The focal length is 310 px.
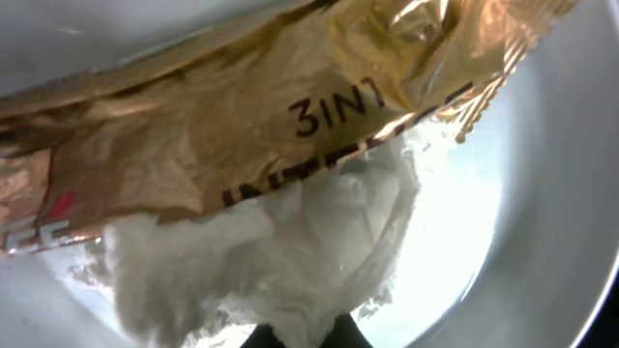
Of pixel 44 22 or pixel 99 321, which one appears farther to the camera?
pixel 99 321

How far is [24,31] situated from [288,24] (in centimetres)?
7.3

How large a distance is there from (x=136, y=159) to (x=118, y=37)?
0.034m

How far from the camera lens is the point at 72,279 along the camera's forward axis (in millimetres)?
109

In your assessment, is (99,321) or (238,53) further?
(99,321)

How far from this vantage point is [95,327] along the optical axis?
11.6cm

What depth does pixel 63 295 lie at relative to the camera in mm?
112

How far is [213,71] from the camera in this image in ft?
0.264

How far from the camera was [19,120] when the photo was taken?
8.0cm

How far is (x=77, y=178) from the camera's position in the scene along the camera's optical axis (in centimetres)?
8.3

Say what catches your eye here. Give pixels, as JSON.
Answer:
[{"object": "brown-gold wrapper", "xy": [242, 115]}, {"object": "crumpled white napkin", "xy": [261, 261]}]

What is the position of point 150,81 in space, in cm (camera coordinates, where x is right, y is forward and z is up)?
(-4.0, 8.0, 2.4)

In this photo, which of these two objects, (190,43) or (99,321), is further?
(99,321)

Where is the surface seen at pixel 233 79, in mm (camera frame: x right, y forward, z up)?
(-19, 81, 24)

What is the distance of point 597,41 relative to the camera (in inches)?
2.80

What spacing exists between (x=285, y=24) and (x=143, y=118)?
0.145 feet

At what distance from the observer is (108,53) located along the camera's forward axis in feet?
0.286
